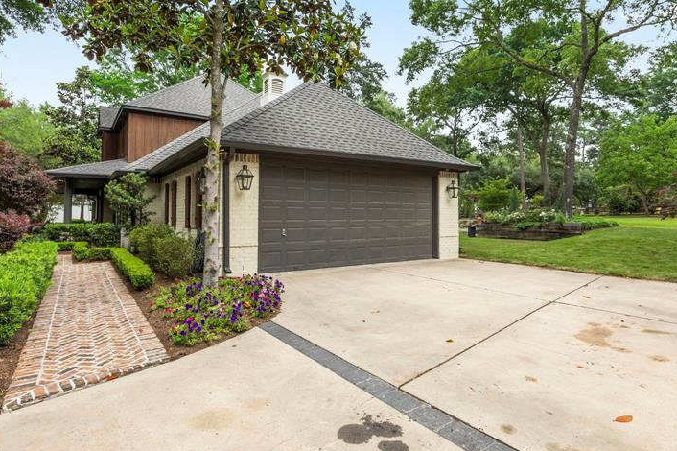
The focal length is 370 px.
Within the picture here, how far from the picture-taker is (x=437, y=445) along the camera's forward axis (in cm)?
253

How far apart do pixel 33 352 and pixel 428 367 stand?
13.7 ft

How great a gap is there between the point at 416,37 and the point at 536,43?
8.27 m

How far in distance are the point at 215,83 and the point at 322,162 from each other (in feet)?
12.2

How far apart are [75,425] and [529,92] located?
2187 cm

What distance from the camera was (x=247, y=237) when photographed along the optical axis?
801cm

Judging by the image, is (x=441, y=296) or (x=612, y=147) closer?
(x=441, y=296)

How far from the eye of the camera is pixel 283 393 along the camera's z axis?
3.26 m

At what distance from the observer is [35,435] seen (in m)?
2.80

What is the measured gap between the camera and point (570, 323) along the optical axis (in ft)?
15.8

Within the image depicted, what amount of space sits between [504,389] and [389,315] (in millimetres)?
2260

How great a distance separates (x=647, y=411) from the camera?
2.82 metres

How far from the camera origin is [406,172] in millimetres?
10281

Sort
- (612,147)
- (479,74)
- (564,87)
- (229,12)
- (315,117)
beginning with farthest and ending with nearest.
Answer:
1. (612,147)
2. (564,87)
3. (479,74)
4. (315,117)
5. (229,12)

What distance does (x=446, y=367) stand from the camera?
3.65m

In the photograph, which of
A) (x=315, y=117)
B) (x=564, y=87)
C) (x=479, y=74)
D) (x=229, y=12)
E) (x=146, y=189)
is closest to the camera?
(x=229, y=12)

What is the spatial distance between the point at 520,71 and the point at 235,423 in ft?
69.0

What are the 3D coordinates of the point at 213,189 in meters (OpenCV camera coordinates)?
(-1.88, -0.57, 5.66)

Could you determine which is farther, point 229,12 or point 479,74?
point 479,74

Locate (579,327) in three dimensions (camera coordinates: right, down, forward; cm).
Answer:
(299, 123, 468)

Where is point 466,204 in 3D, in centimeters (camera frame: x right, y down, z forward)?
(960, -167, 2754)

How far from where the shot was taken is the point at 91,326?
17.0 feet

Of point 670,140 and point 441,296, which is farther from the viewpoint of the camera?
point 670,140
